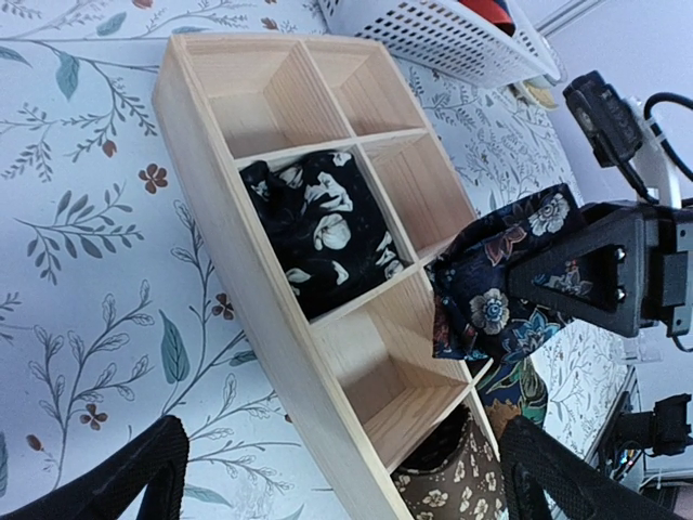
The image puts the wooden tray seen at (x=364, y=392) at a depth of 21.0 centimetres.
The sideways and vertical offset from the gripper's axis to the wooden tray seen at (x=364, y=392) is 1.2 centimetres to the right and 7.7 centimetres down.
